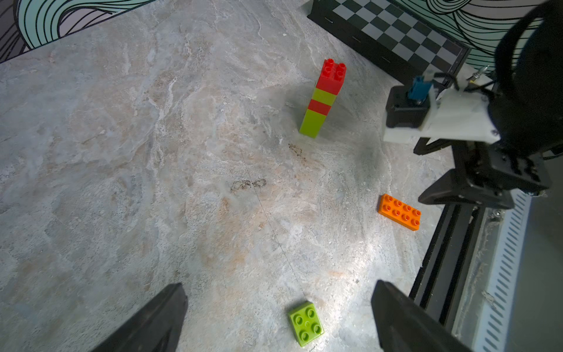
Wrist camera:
Q: Need to align with the lime-green square brick at 308,328: what's my horizontal and vertical correction?
A. 0.037 m right, then 0.173 m down
B. 0.037 m left, then 0.173 m down
C. 0.037 m right, then 0.173 m up
D. 0.037 m left, then 0.173 m up
A: A
Q: Tell me whether the lime brick at 313,120 sits left of the fingers.
A. No
B. Yes
A: A
Q: What forward distance along the gripper's axis separates the fingertips from the orange brick at 399,211?
A. 0.197 m
B. 0.096 m
C. 0.047 m
A: A
Q: In the gripper's own coordinates, how far up or down is the lime brick at 313,120 from its approach axis?
A. 0.023 m up
B. 0.023 m down
A: A
Q: How far to the left or right of where the gripper is pointing is the orange brick at 399,211?
A. 0.195 m left
B. 0.195 m right
A: B
